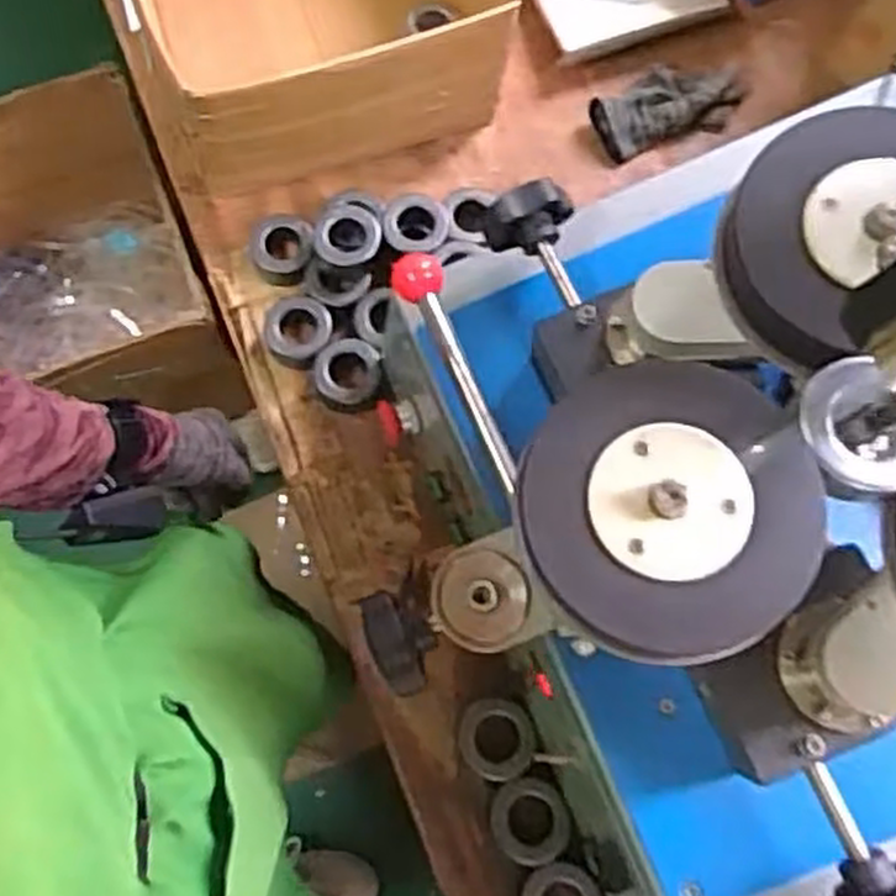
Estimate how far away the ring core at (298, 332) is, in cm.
90.0
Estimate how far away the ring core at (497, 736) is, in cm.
77.7
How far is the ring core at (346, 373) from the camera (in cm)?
88.6
